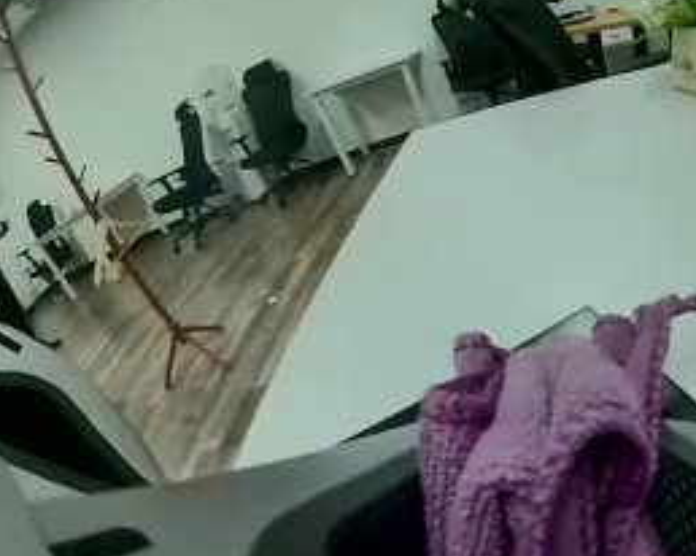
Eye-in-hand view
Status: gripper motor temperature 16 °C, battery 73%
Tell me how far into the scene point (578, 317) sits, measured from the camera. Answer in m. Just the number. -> 0.16
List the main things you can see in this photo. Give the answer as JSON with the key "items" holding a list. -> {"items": ["purple cloth", "white table", "black office chairs", "coat rack", "small white desks", "potted plant", "wood-look floor"]}
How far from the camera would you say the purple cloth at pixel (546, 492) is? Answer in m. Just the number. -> 0.06
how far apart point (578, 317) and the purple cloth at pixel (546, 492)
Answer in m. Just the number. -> 0.13
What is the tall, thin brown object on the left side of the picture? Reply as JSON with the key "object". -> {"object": "coat rack"}
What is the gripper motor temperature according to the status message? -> 16 °C
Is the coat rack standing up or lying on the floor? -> Standing up
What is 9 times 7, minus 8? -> 55
